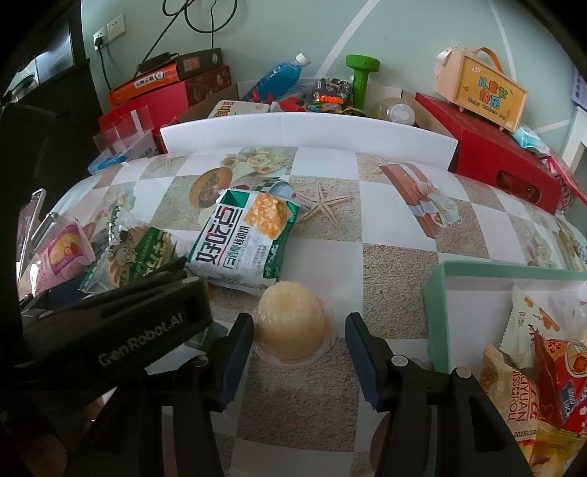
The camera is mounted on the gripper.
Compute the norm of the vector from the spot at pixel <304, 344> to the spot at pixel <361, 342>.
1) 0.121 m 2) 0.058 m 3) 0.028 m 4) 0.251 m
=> 3)
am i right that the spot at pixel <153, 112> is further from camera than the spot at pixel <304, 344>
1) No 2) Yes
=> 2)
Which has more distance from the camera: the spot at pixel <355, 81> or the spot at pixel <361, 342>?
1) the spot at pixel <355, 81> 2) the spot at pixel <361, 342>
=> 1)
